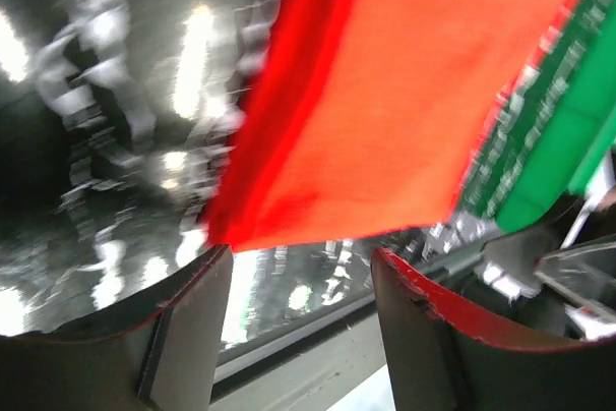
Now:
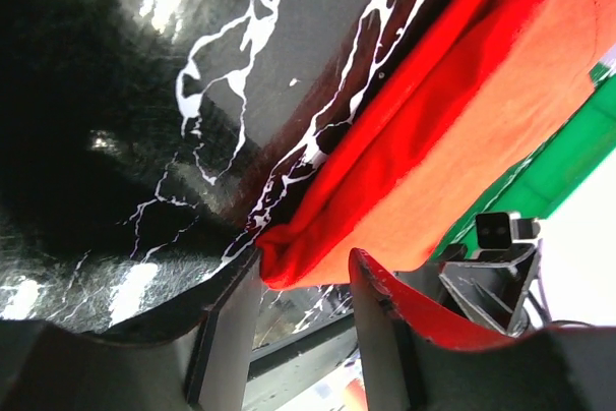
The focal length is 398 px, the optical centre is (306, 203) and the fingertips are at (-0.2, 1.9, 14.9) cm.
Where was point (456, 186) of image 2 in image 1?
[429, 121]
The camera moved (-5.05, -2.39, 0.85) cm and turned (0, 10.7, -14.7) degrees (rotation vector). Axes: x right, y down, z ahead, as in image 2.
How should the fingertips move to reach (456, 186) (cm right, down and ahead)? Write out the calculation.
Same point in image 1: (429, 121)
Lens distortion: small
Corrected for the turn = (429, 121) rotated by (0, -10.7, 14.7) degrees = (368, 148)
Disparity in x = 368 - 456 = -88 px
Pixels from centre = 368 - 306 = 62 px
Depth = (focal length * move right - pixels from centre * move ahead) / disparity = (398 * (-5.05) - 62 * 0.85) / (-88) = (-2009.9 - 52.7) / (-88) = -2062.6 / (-88) = 23.4 cm
Right of the camera = (x - centre x) * depth / focal length = (456 - 306) * 23.4 / 398 = 8.8 cm
Down from the camera = (y - centre y) * depth / focal length = (186 - 203) * 23.4 / 398 = -1.0 cm
From the fingertips = (right, down, depth) - fingertips = (8.8, -1.0, 23.4) - (-0.2, 1.9, 14.9) = (9.0, -2.9, 8.5) cm
Between the fingers? no
